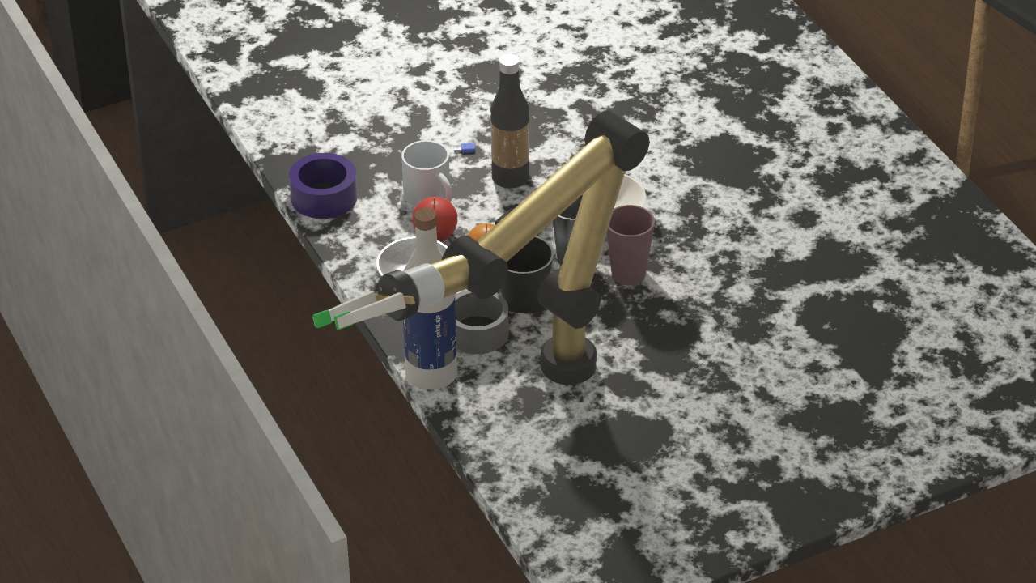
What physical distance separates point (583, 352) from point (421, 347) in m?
0.24

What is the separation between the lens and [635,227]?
416.2 cm

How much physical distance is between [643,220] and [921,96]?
1.52 metres

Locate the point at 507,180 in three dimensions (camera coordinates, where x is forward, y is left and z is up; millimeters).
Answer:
(4336, 17, 175)

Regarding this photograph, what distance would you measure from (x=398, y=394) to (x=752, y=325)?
961 mm

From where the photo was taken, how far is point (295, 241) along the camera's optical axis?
5.18 m

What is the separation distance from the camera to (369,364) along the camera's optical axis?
4.92 metres

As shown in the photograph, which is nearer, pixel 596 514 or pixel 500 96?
pixel 596 514

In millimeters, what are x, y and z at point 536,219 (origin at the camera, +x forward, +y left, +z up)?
(3728, -25, 99)

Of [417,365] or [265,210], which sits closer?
[417,365]

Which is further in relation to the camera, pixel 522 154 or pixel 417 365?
pixel 522 154

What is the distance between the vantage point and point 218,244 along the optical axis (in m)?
5.18

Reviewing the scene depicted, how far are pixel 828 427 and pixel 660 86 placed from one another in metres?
0.84

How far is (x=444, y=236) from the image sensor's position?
4.22m

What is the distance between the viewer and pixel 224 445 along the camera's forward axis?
3.67 metres

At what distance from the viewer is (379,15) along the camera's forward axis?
469.9 centimetres

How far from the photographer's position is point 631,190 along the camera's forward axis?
429.1 centimetres
